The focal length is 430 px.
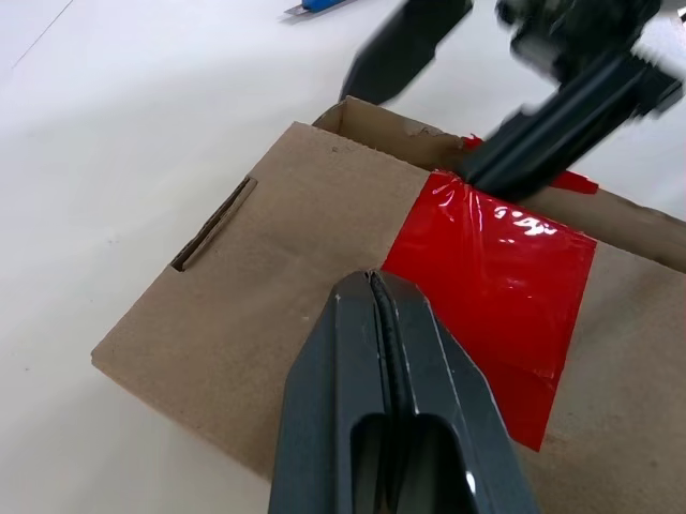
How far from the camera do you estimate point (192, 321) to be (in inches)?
3.88

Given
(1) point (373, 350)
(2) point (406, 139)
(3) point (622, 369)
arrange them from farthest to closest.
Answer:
(2) point (406, 139) > (3) point (622, 369) > (1) point (373, 350)

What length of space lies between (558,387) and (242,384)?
69 millimetres

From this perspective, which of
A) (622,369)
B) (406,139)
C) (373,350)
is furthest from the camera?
(406,139)

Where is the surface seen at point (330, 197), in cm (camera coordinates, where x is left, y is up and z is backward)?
(0.3, 1.7, -11.6)

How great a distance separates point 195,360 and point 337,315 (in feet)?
0.135

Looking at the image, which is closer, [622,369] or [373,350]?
[373,350]

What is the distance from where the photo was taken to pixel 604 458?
0.086m

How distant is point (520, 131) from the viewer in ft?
0.403

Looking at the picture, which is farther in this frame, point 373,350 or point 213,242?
point 213,242

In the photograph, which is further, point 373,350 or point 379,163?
point 379,163

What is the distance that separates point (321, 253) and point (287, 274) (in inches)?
0.40

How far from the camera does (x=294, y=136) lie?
12.8 cm

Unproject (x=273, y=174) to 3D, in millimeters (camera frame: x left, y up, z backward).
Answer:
(19, 25, -122)

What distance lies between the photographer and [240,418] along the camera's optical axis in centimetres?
8.7

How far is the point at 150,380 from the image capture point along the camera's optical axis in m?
0.091

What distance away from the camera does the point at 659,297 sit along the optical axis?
0.103 m

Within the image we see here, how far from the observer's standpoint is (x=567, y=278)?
0.339 ft

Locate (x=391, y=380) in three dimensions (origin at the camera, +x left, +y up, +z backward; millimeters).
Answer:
(-7, -18, -62)

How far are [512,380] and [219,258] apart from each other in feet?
0.248

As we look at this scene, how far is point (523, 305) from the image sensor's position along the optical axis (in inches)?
3.93

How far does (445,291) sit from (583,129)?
0.068 metres
